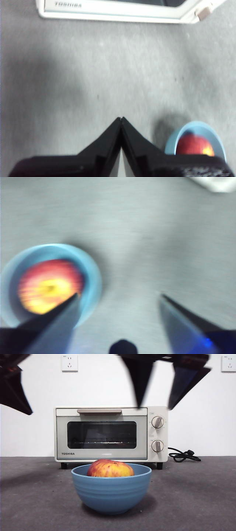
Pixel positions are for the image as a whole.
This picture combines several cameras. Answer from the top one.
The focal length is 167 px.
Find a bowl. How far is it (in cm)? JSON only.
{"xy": [171, 141], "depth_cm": 28.7}
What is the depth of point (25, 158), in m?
0.229
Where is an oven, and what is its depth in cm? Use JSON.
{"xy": [110, 9], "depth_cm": 29.6}
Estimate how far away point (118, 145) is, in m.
0.107
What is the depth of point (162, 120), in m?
0.340
